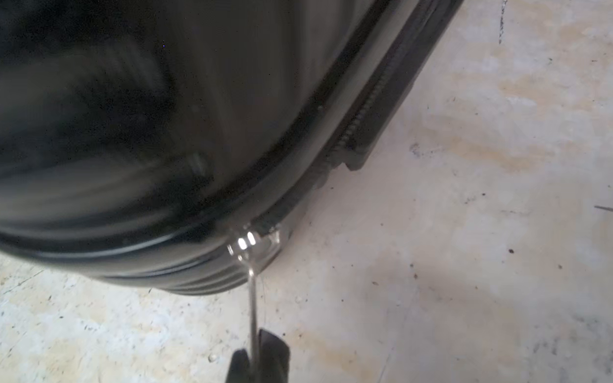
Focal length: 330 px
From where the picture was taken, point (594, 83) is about 26.4 cm away.
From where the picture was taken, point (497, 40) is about 27.7 cm away.
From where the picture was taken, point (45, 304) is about 18.3 cm away.
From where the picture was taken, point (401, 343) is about 19.2 cm away.
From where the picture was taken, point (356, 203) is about 22.2 cm away.
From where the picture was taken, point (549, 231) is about 22.1 cm away.
